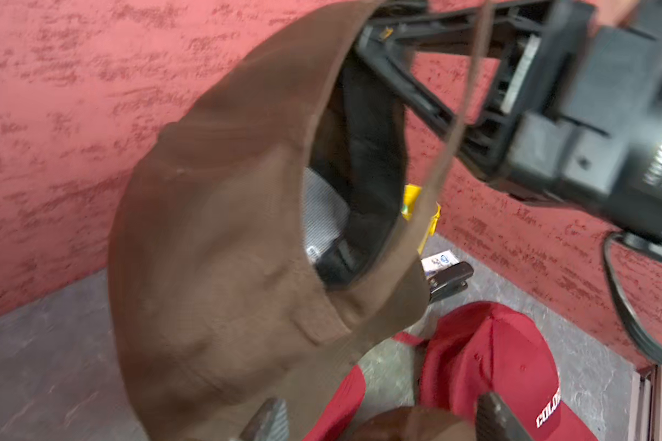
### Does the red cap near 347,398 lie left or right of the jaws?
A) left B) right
A)

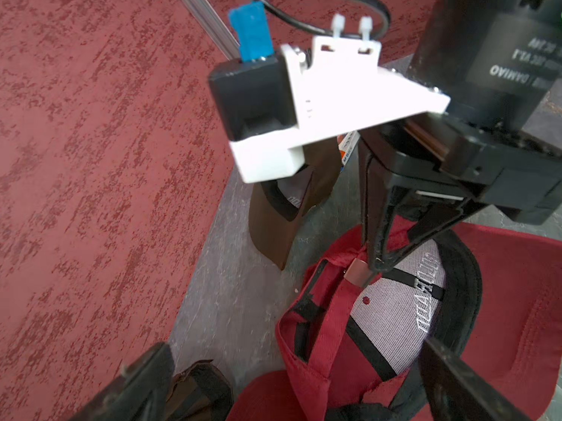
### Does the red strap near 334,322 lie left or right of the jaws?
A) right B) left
A)

